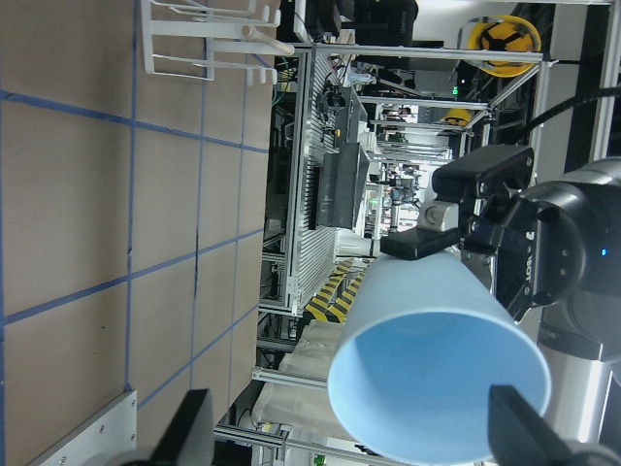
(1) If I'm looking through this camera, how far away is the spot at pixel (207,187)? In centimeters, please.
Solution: Looks like 96.3 cm.
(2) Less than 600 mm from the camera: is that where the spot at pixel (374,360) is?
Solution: Yep
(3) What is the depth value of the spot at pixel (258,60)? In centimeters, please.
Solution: The depth is 119.2 cm.
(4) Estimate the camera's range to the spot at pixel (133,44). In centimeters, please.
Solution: Close to 65.7 cm.
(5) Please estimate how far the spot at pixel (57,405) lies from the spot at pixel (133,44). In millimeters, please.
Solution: My estimate is 511 mm.
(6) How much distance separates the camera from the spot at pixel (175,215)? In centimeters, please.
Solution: Estimated at 83.5 cm.
